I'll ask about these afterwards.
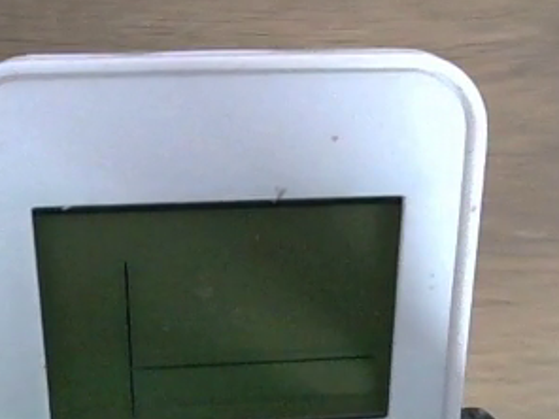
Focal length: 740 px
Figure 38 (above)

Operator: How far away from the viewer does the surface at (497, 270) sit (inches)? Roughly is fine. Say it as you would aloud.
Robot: Eight inches.
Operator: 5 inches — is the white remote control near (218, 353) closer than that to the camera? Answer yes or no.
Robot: Yes.
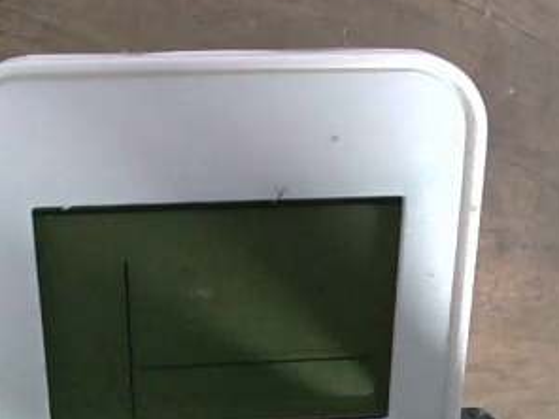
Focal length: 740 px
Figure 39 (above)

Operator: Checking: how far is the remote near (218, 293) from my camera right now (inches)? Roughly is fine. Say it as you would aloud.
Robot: Three inches.
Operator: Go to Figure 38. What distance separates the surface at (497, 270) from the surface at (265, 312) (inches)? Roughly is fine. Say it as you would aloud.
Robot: Six inches.
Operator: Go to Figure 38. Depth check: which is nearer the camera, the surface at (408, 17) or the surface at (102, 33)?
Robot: The surface at (102, 33).
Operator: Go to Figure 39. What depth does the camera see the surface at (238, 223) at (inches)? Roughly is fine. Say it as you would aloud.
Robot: Three inches.
